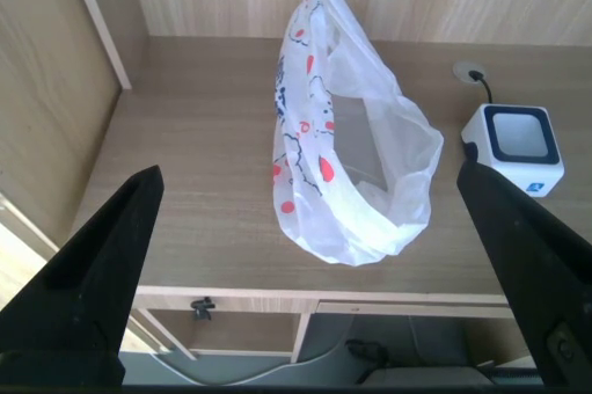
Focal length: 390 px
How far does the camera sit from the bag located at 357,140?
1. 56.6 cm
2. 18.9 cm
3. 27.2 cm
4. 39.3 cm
1
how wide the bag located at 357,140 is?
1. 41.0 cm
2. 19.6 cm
2
